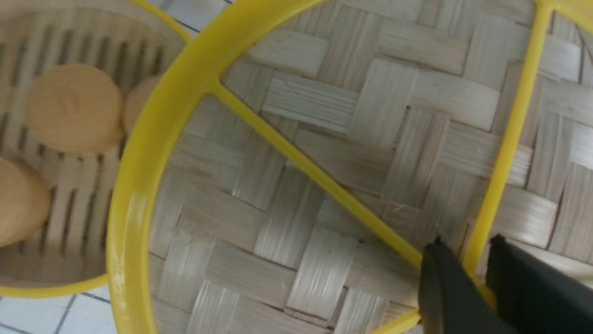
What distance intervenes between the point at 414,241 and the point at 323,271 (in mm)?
30

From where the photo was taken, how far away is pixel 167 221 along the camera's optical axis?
0.479 feet

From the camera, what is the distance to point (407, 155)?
131 mm

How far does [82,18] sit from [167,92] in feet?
0.85

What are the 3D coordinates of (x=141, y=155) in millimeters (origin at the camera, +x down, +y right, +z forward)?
(-6, -55, 142)

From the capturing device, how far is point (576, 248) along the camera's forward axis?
133 mm

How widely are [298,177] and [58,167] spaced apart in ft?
0.87

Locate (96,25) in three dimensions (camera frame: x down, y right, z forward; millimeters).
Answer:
(-120, -169, 341)

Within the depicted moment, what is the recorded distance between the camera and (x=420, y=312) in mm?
125

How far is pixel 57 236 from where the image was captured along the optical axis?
320 millimetres

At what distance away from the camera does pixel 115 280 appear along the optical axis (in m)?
0.14

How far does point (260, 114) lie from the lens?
5.47 inches

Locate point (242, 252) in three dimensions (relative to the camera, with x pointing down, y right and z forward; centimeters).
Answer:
(2.6, -2.1, 14.0)

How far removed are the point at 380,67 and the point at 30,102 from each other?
0.892ft

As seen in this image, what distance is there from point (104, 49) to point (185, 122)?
0.24m

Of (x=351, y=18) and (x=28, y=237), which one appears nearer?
(x=351, y=18)

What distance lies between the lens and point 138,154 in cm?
14.2

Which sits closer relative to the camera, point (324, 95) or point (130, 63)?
point (324, 95)

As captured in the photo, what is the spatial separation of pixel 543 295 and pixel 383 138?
63 millimetres

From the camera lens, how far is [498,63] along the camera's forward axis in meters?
0.14

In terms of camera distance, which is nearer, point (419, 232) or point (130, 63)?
point (419, 232)
